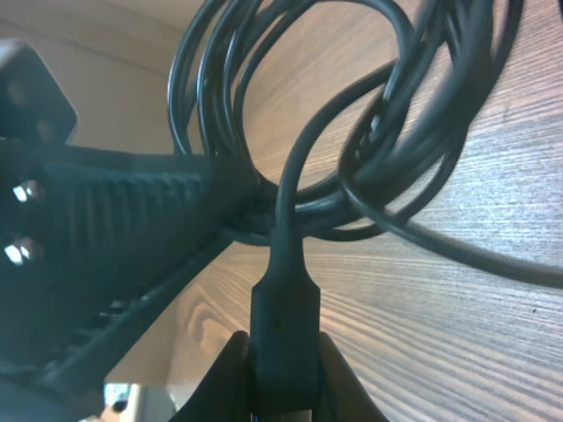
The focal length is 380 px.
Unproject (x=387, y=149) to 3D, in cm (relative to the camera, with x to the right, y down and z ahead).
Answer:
(3.0, -1.7, 10.6)

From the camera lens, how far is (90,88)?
30.77 inches

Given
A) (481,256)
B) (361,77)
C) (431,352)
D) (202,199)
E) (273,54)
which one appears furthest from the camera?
(273,54)

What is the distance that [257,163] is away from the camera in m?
0.548

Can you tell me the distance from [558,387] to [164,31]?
91.0 centimetres

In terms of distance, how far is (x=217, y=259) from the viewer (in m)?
0.640

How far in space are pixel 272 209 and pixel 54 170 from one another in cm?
6.3

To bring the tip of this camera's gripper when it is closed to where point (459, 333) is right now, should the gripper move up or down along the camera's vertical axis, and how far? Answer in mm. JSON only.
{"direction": "down", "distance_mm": 37}

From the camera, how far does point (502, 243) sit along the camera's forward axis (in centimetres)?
20.6

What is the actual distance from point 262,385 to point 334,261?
26.9 cm

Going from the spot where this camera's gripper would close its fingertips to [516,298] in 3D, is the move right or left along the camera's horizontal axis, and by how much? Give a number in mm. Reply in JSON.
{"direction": "right", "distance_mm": 122}

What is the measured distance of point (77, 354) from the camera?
9.7 cm

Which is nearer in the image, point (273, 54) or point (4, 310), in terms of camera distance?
point (4, 310)

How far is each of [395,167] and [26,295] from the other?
0.096m

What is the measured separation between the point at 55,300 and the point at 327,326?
0.279 metres

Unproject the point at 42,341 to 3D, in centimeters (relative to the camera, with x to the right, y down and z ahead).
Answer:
(-5.6, 3.1, 8.9)

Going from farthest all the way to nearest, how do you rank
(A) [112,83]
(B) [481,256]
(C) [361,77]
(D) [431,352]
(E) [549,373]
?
(A) [112,83]
(C) [361,77]
(D) [431,352]
(B) [481,256]
(E) [549,373]

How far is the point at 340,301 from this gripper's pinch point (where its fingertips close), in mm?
239

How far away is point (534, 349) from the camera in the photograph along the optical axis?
0.601ft

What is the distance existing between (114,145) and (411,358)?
0.729 metres

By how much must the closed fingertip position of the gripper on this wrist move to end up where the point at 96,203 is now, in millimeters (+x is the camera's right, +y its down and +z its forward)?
(-50, -37, 8)

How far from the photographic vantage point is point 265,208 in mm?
116

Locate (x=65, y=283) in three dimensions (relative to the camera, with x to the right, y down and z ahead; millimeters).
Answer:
(-49, 16, 86)

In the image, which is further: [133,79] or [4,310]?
[133,79]

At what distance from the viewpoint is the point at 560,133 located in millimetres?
188

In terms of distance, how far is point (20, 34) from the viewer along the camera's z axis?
74.3cm
